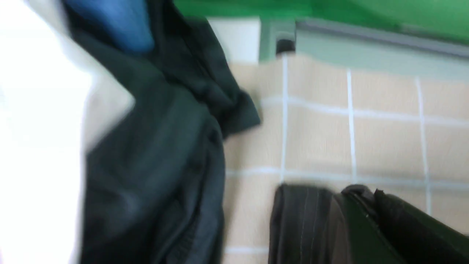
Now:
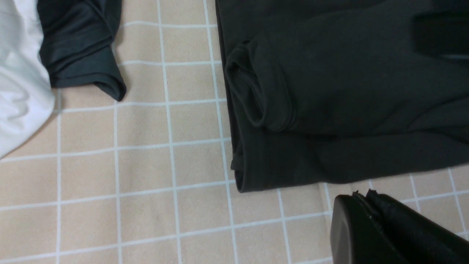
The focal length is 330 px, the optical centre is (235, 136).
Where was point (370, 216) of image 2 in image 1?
on the gripper
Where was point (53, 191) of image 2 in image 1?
out of view
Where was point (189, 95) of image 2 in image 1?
out of view
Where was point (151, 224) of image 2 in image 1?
out of view
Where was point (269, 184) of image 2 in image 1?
out of view
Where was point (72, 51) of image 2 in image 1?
out of view
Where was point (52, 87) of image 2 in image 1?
out of view
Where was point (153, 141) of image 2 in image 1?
out of view
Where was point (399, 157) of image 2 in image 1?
out of view
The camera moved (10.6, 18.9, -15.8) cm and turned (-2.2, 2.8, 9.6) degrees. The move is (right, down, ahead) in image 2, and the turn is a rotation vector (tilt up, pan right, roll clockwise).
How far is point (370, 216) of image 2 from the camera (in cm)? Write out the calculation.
In image 1: it moves with the camera, so can't triangulate
Depth ~ 9.5 cm
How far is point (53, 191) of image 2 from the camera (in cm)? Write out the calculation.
In image 1: out of view, so can't triangulate
Depth ~ 27.3 cm
